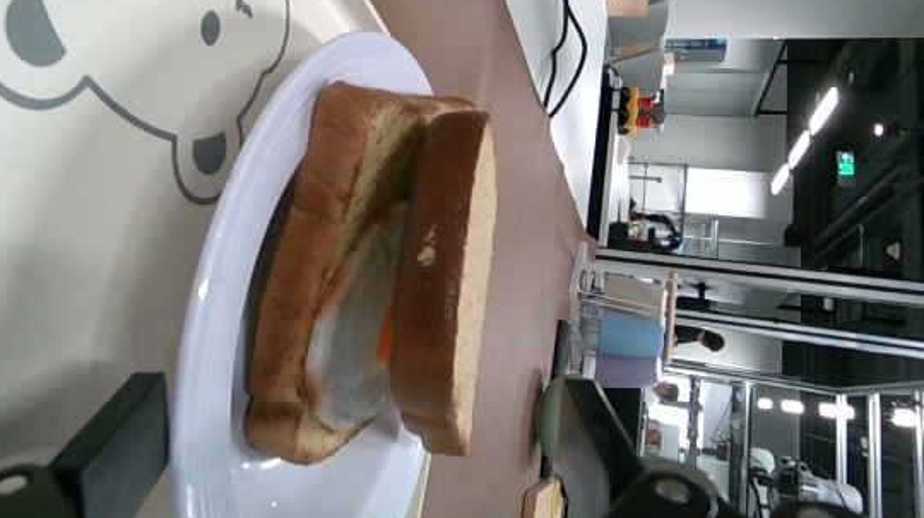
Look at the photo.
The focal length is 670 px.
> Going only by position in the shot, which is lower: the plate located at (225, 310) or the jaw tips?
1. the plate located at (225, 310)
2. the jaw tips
2.
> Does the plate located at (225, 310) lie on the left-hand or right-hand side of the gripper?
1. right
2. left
2.
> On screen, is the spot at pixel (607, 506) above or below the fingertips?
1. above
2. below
2.
